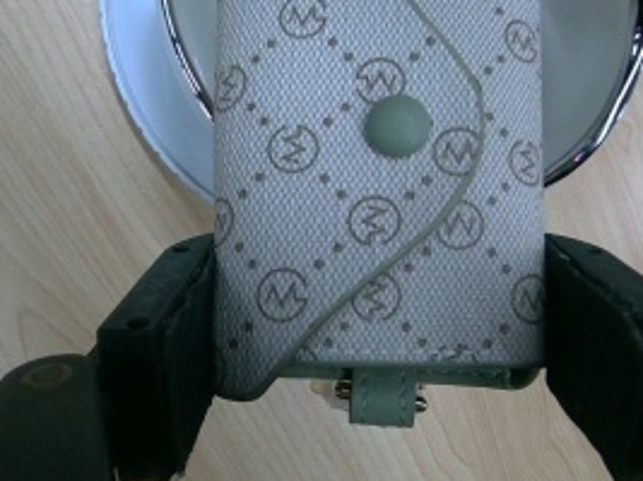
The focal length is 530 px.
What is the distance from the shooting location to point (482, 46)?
0.275ft

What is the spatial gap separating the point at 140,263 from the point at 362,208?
14.2cm

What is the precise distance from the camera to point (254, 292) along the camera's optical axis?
8.4cm

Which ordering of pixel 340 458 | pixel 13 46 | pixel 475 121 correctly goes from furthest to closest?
pixel 340 458 > pixel 13 46 > pixel 475 121

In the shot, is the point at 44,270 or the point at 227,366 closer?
the point at 227,366

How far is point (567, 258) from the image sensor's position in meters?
0.083

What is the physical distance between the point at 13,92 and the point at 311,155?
0.151m

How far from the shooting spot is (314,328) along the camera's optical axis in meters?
0.083

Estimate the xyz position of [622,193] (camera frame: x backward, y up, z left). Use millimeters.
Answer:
(-265, 24, -156)

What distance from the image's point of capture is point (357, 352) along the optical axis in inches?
3.26

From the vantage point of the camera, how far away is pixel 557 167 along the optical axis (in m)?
0.136

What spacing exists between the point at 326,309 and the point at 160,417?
2.9cm

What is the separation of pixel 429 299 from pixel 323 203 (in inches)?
0.90

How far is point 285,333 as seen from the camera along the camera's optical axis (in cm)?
8.3

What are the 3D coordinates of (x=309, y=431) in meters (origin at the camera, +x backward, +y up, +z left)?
(-0.231, -0.084, 0.005)

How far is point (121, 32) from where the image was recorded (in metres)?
0.180

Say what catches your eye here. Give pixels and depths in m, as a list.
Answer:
- small grey pouch (381, 164): 0.083 m
- bowl (612, 46): 0.128 m

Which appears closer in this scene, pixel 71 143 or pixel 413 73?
pixel 413 73
